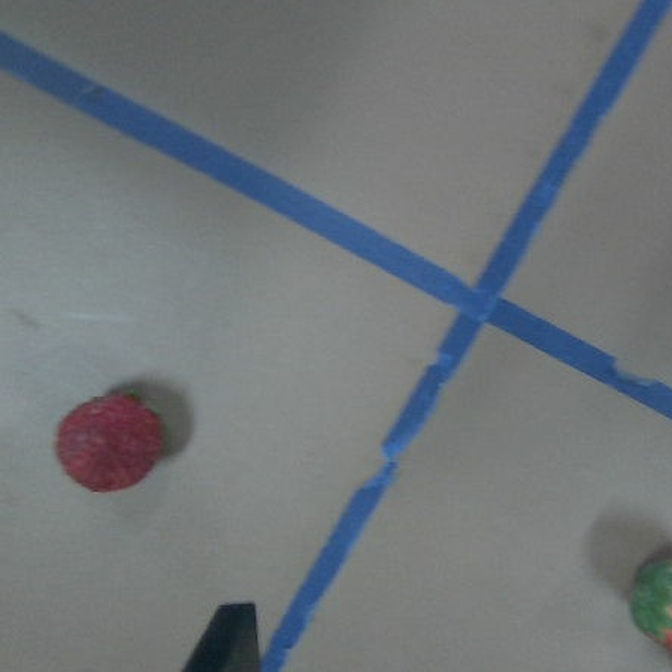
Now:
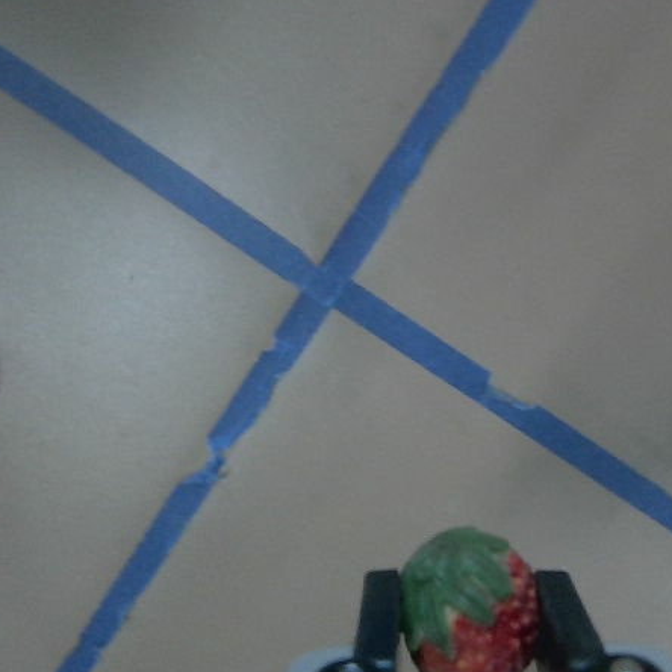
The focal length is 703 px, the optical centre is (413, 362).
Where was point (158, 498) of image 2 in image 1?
[338, 505]
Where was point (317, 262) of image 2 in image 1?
[471, 285]
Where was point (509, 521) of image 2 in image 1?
[637, 482]
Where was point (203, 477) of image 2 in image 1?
[378, 480]
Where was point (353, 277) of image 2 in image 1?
[502, 295]
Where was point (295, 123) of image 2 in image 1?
[447, 169]
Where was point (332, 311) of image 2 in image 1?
[484, 324]
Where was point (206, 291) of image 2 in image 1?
[376, 319]
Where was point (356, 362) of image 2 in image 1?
[505, 364]
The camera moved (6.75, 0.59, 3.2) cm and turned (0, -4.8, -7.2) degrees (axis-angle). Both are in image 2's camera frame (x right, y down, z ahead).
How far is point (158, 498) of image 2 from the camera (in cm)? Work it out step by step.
Same point in image 1: (338, 505)
Lens distortion: small
Without the rotation = (338, 505) rotated by (0, 4.8, 7.2) degrees = (380, 497)
Parallax in x = 380 - 158 = 222 px
Pixels from centre = 380 - 413 = -33 px
Depth = (focal length * move right - pixels from centre * move ahead) / parallax = (703 * 6.75 - (-33) * 3.2) / 222 = (4745.25 - (-105.6)) / 222 = 4850.85 / 222 = 21.9 cm
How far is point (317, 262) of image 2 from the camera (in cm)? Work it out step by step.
Same point in image 1: (471, 285)
Lens distortion: small
Without the rotation = (471, 285) rotated by (0, 4.8, 7.2) degrees = (540, 296)
Parallax in x = 540 - 317 = 223 px
Pixels from centre = 540 - 413 = 127 px
Depth = (focal length * move right - pixels from centre * move ahead) / parallax = (703 * 6.75 - 127 * 3.2) / 223 = (4745.25 - 406.4) / 223 = 4338.85 / 223 = 19.5 cm
